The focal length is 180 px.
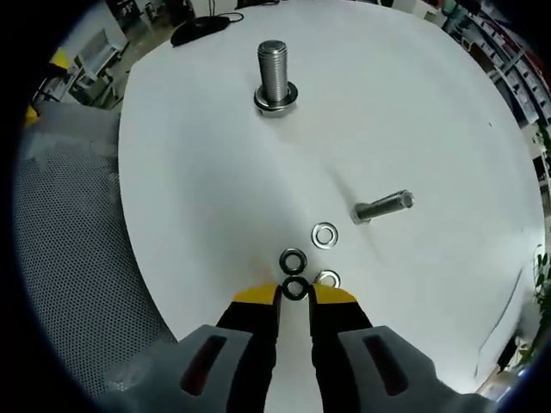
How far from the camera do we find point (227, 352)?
0.043m

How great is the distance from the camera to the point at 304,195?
0.433 ft

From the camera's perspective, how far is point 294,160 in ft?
0.448

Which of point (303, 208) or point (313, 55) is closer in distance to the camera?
point (303, 208)

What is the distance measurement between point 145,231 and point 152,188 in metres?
0.040

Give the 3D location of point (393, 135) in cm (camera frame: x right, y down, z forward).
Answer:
(10.0, -6.6, 14.1)

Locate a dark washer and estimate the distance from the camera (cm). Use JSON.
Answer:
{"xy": [295, 288], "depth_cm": 12.1}

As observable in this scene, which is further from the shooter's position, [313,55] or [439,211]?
[313,55]

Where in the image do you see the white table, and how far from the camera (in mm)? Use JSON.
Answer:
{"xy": [198, 198], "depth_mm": 133}

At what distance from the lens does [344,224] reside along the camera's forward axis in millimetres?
128

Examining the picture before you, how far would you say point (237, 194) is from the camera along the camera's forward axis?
13.3 centimetres

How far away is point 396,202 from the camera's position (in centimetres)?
7.6

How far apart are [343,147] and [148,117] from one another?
22.0cm

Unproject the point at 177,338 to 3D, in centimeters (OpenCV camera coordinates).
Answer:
(-10.1, 12.3, 11.1)

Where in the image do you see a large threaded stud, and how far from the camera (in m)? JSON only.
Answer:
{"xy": [274, 71], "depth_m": 0.099}

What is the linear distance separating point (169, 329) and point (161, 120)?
0.214 metres

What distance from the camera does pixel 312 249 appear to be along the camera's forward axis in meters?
0.125

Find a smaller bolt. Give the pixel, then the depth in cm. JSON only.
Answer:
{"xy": [383, 206], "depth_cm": 8.9}

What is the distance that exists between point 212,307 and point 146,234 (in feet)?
0.289

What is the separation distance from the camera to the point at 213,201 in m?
0.132
